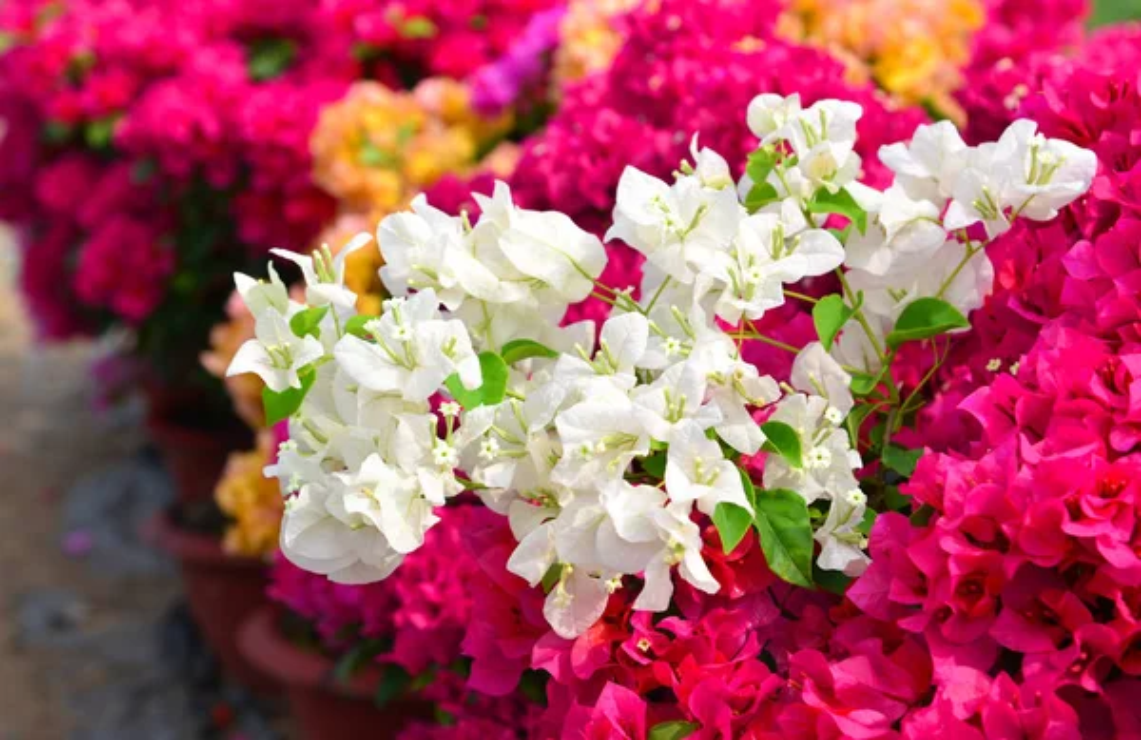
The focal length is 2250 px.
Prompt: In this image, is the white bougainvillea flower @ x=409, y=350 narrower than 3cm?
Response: No

